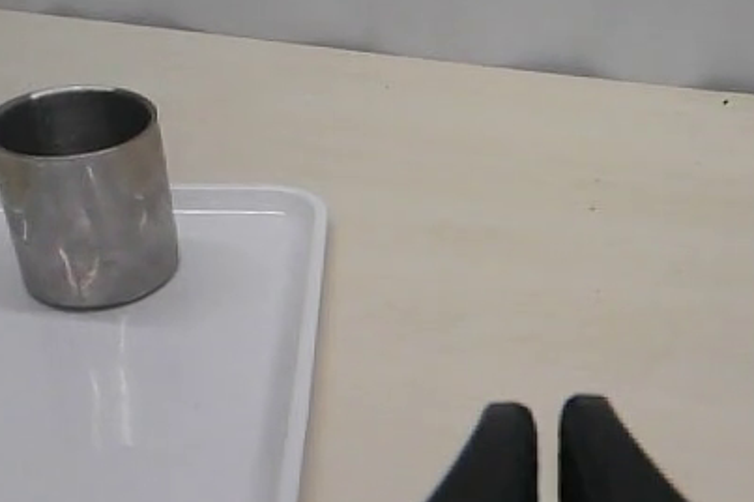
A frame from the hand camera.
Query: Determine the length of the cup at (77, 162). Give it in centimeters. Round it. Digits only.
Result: 10
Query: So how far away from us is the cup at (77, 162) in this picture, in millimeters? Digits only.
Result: 388
